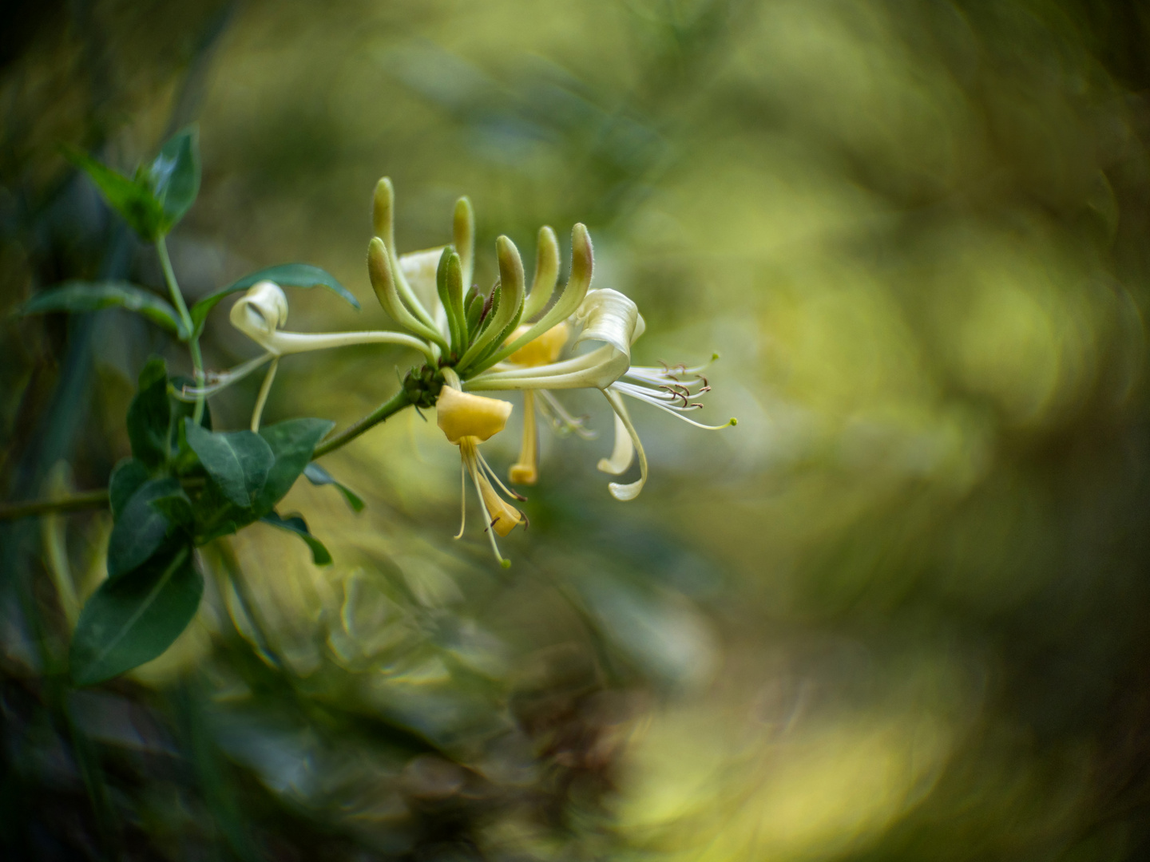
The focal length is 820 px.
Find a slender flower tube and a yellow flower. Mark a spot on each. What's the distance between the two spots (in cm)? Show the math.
Slender flower tube: at (600, 376), depth ≈ 13.9 cm
Yellow flower: at (468, 436), depth ≈ 13.5 cm
Offset across the image ≈ 2.4 cm
Depth offset = 13.9 - 13.5 = 0.4 cm
Distance = sqrt(offset across the image^2 + depth offset^2) = sqrt(2.4^2 + 0.4^2) = 2.4 cm
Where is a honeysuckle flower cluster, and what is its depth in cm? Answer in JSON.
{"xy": [491, 349], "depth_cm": 14.6}
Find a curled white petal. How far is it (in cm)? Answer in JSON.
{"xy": [279, 342], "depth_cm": 15.3}
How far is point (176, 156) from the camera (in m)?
0.171
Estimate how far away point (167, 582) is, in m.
0.141
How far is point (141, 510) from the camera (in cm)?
13.9
